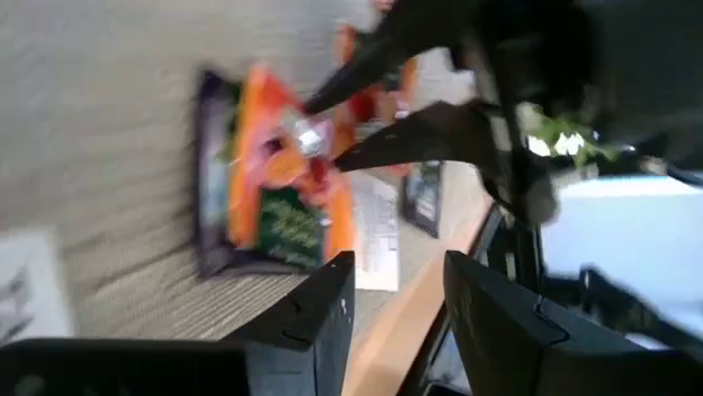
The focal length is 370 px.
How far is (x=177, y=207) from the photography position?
124 millimetres

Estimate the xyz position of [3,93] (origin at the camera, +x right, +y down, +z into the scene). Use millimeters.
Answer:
(-85, -26, 89)

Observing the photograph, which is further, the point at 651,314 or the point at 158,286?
the point at 651,314

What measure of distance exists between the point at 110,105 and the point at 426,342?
0.26 metres

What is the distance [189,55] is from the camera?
13.0cm

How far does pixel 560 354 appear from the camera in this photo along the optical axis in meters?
0.06

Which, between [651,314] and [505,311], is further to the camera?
[651,314]

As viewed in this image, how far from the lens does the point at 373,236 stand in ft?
0.71

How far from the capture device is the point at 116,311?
10.7cm

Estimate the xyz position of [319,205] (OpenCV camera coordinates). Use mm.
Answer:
(-15, 4, 173)

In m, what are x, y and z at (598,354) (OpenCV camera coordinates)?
(0.033, 0.021, 0.048)

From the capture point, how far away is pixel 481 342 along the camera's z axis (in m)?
0.08

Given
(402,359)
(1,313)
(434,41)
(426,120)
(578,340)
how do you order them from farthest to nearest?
(402,359), (426,120), (434,41), (1,313), (578,340)

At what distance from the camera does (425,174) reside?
0.939 feet

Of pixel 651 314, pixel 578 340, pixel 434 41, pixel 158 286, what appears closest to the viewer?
pixel 578 340

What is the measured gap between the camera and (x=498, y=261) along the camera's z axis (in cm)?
61.8

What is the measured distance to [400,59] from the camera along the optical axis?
156 millimetres

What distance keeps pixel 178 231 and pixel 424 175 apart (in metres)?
0.20

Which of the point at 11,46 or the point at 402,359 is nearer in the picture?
the point at 11,46

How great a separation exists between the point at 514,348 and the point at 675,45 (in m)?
0.12

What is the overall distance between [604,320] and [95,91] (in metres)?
0.70

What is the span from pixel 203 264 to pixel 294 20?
0.12 meters

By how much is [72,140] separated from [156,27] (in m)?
0.05
